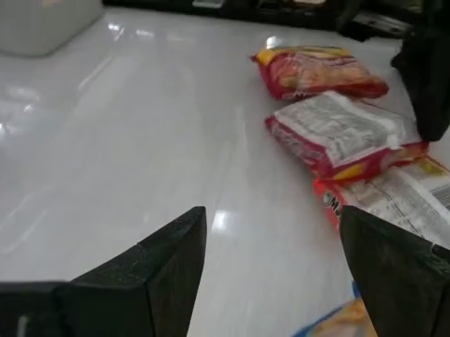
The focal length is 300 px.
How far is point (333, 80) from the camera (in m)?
0.33
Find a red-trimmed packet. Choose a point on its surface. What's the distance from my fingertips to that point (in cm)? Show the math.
Where the fingertips would meet: at (275, 224), depth: about 11.0 cm
Red-trimmed packet: at (304, 70), depth: about 32.3 cm
Ahead = object depth - fingertip depth = 32.3 - 11.0 = 21.3 cm
Right of the fingertips: about 5.1 cm
Down from the fingertips: about -12.7 cm
Total distance = sqrt(ahead^2 + right^2 + down^2) = sqrt(21.3^2 + 5.1^2 + (-12.7)^2) = 25.3 cm
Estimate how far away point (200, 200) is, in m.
0.27
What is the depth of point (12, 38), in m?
0.39
